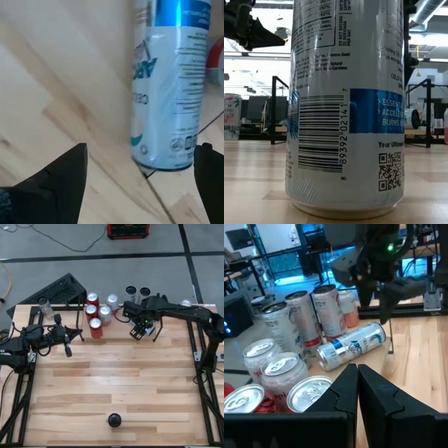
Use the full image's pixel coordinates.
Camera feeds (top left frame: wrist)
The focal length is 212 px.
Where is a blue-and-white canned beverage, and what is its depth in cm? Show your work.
Pixel: (168, 97)
Opposite edges: (133, 83), (202, 87)
Size in the image = √((202 - 133)² + (87 - 83)²) = 69 px
Real size ≈ 5.3 cm
Depth = focal length × real size / size in the image = 212 × 5.3 / 69 = 16.3 cm
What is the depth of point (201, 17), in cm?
14.0
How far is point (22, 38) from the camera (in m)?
0.208
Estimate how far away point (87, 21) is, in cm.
21.6
